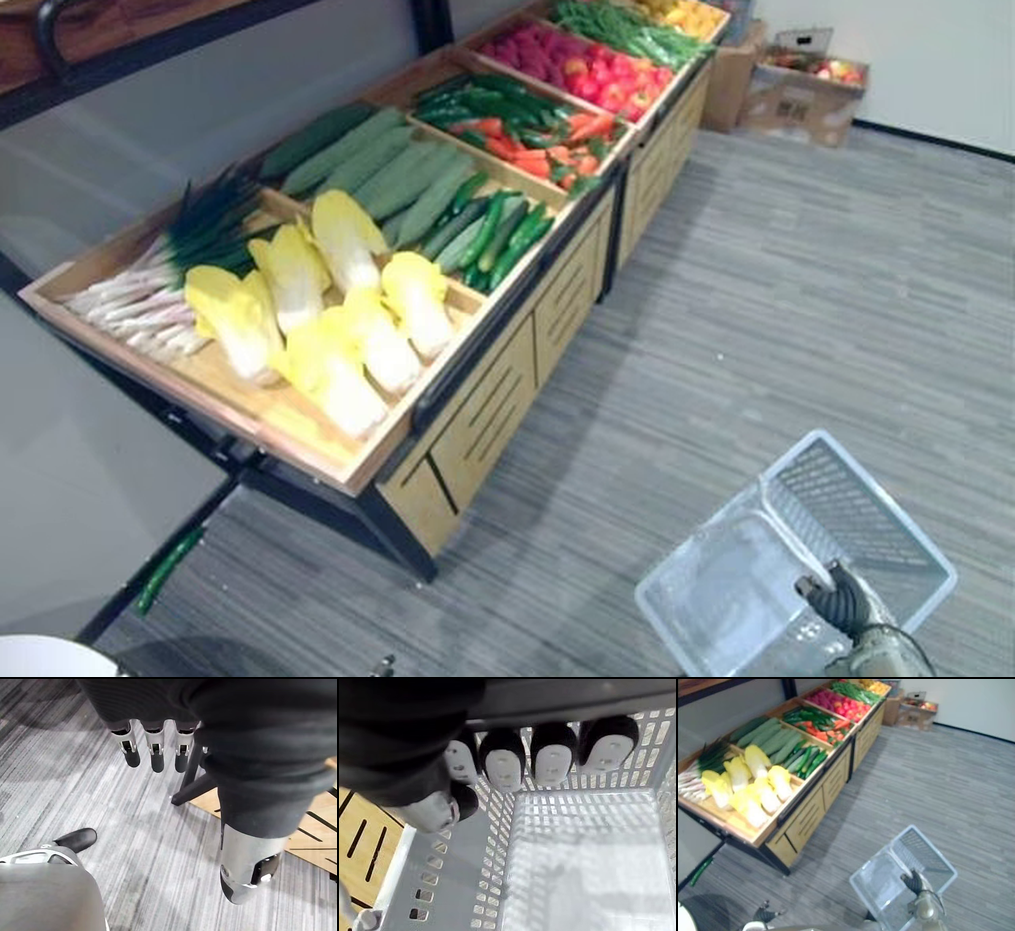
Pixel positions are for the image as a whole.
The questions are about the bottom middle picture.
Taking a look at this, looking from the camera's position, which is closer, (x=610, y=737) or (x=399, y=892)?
(x=610, y=737)

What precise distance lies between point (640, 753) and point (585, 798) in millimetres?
100

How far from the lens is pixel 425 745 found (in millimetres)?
62

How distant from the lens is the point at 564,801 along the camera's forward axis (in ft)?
1.222

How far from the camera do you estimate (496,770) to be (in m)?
0.090

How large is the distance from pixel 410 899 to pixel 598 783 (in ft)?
0.929

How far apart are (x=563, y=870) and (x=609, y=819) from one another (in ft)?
0.313

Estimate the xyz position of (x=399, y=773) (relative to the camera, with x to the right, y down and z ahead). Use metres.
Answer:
(-0.030, -0.009, 0.067)

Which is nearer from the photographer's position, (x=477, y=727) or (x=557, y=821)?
(x=477, y=727)

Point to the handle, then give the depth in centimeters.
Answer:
[617, 679], 6.3 centimeters

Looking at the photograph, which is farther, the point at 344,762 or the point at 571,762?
the point at 571,762

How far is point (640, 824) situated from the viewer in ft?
1.070

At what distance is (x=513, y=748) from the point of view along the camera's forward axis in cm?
8.2

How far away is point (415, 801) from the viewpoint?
0.081 m

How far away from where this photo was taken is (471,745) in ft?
0.281

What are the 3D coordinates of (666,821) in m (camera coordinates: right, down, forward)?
(0.191, 0.019, 0.294)

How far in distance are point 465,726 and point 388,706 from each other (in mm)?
32

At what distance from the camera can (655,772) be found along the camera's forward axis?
31.0 cm
